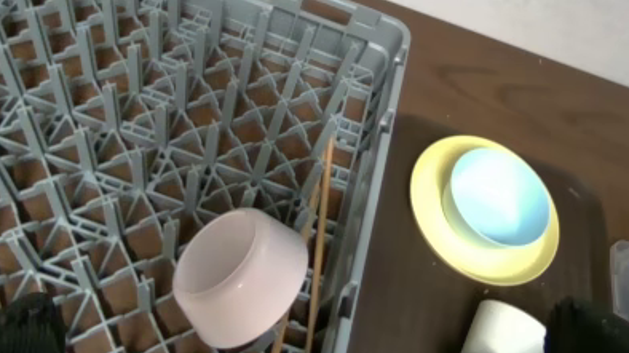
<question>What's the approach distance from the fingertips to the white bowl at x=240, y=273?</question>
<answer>Counting only the direction the gripper points, the white bowl at x=240, y=273 is ahead of the jaw tips by 23.9 centimeters.</answer>
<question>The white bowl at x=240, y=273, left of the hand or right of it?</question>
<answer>To bring the tool in line with the white bowl at x=240, y=273, nudge it left.</answer>
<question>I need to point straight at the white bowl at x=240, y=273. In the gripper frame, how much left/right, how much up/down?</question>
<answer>The in-plane displacement from the gripper axis to the white bowl at x=240, y=273 amounts to 4.4 centimeters left and 19.2 centimeters down.</answer>
